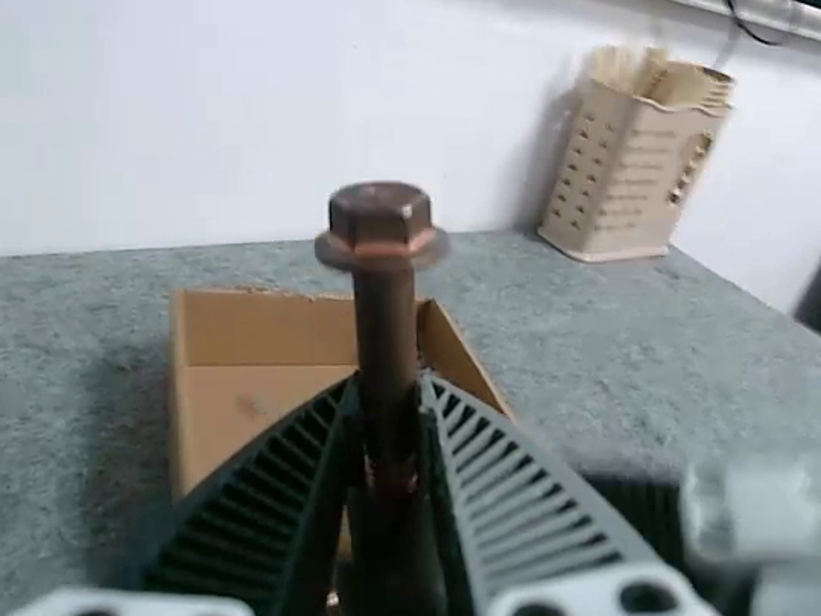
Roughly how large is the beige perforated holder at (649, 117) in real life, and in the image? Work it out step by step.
Physical size ≈ 19.8 cm
Edges: (607, 258), (667, 62)
Size in the image = √((667 − 607)² + (258 − 62)²) = 205 px
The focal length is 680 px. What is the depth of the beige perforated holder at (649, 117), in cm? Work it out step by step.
Depth = focal length × physical size ÷ size in the image = 680 × 19.8 ÷ 205 = 65.7 cm
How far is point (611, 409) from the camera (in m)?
0.450
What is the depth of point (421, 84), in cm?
54.9
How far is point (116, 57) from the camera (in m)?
0.417
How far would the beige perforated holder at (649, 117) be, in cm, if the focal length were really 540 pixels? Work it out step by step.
Depth = focal length × physical size ÷ size in the image = 540 × 19.8 ÷ 205 = 52.2 cm
